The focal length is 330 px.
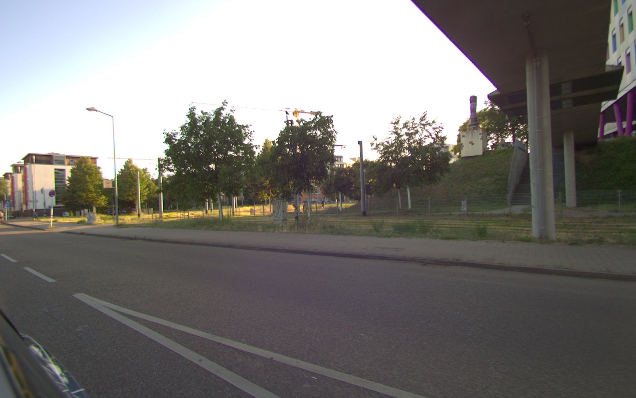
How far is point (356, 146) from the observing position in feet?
81.8

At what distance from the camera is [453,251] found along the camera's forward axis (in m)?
9.29

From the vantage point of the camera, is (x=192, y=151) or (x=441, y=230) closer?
(x=441, y=230)

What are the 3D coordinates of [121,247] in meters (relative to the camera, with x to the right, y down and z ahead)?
(-7.94, 1.99, 13.71)

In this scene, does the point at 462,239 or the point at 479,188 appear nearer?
the point at 462,239

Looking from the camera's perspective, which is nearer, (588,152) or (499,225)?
(499,225)

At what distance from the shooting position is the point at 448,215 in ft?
76.8

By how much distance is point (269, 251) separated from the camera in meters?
11.0

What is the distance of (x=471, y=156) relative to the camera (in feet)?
131

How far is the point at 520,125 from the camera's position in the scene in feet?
142

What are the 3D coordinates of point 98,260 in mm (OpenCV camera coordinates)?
(-6513, 1853, 10018)

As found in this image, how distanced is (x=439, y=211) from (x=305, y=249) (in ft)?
63.1

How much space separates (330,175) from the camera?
17586 millimetres

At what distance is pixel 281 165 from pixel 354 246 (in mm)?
7897

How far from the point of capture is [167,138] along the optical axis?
19653 mm

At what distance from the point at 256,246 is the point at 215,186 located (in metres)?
12.6

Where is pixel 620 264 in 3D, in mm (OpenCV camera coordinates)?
(6538, 1374, 7026)

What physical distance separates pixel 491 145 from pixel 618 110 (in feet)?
46.6

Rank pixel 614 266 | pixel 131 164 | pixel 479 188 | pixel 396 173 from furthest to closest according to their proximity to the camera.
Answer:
pixel 131 164
pixel 479 188
pixel 396 173
pixel 614 266

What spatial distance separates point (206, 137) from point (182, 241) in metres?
10.6

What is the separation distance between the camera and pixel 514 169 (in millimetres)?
34229

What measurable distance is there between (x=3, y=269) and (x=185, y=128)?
1332cm

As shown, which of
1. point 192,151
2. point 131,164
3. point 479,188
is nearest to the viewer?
point 192,151
